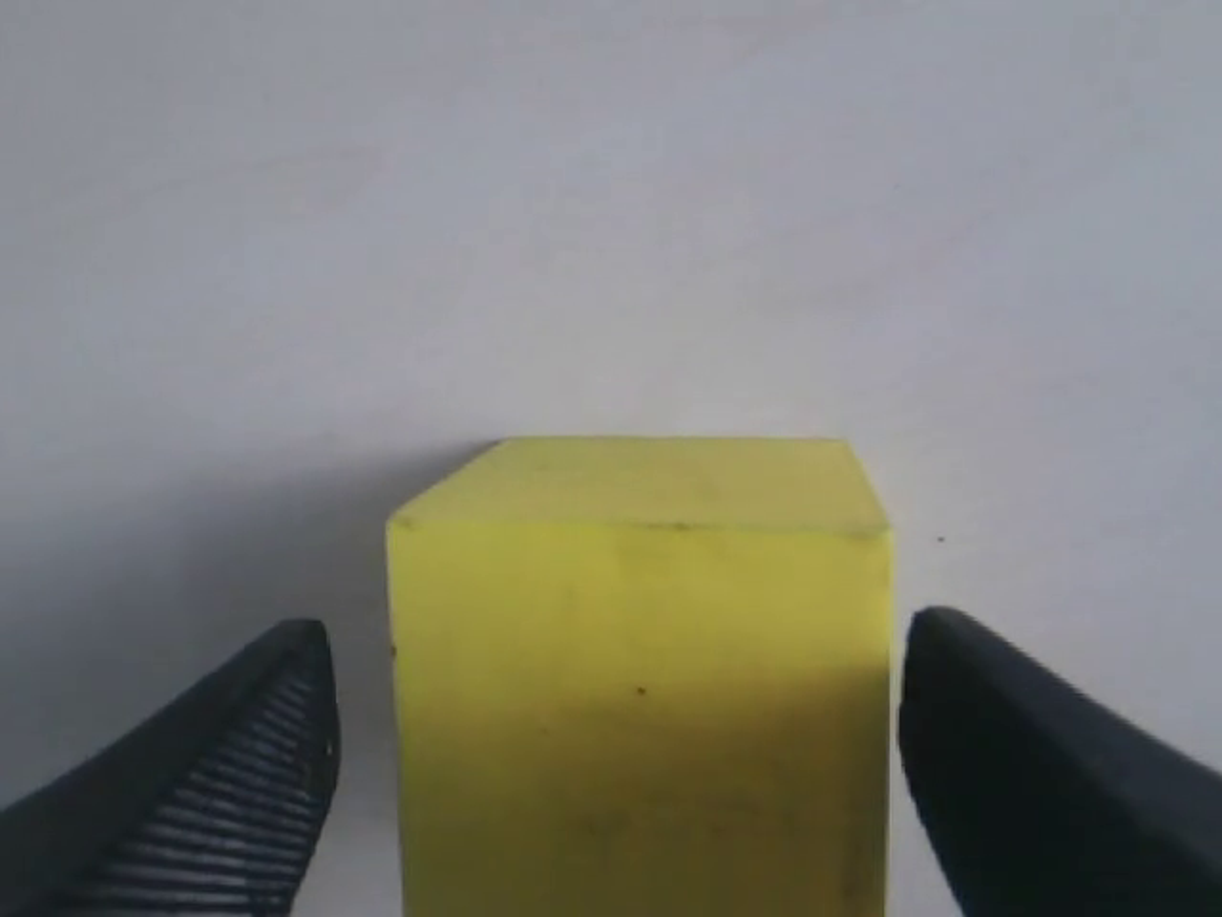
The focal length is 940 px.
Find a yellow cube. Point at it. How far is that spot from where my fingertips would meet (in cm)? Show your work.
Where the fingertips would meet: pixel (620, 685), depth ≈ 12.0 cm
Yellow cube: pixel (642, 625), depth ≈ 11.1 cm
Forward = object depth - fingertip depth = 11.1 - 12.0 = -0.9 cm
Right of the fingertips ≈ 0.2 cm
Down from the fingertips ≈ -1.0 cm
Total distance = sqrt(forward^2 + right^2 + down^2) = sqrt((-0.9)^2 + 0.2^2 + (-1.0)^2) = 1.4 cm
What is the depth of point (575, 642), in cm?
11.2
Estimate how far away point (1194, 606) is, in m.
0.159
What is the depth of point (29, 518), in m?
0.196
